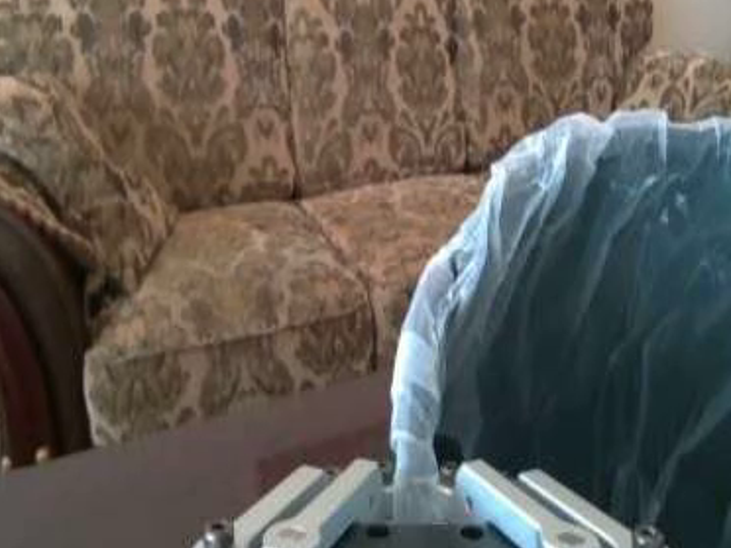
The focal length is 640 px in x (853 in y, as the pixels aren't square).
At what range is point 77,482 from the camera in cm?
71.7

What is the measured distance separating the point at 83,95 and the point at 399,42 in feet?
2.782

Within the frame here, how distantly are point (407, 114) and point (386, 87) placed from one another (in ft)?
0.285

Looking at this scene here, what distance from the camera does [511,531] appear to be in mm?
183

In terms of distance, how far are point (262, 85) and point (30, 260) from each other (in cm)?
77.7

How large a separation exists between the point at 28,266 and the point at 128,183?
286mm

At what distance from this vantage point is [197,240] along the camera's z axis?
143.2 cm

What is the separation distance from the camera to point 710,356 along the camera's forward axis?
0.943 ft

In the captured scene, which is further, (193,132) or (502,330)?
(193,132)

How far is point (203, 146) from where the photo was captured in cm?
164.7

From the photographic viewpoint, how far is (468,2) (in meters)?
1.894

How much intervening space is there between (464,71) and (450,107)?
3.72 inches

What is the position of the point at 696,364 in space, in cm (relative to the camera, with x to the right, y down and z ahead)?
(15.1, 3.1, 29.0)

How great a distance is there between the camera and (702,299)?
0.284m

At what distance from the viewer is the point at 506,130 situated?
1.930 m

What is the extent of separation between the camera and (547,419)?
29.7cm

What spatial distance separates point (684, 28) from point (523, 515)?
284.6 cm

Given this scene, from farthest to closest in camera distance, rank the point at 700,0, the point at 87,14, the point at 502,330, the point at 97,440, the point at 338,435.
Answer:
the point at 700,0 → the point at 87,14 → the point at 97,440 → the point at 338,435 → the point at 502,330

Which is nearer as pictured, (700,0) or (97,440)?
(97,440)

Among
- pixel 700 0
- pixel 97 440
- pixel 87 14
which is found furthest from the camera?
pixel 700 0

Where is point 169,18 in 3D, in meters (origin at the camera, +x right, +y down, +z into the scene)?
(-0.495, -0.484, 1.599)

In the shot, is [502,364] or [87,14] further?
[87,14]

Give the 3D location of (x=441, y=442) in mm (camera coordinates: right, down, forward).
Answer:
(27, 46, 235)
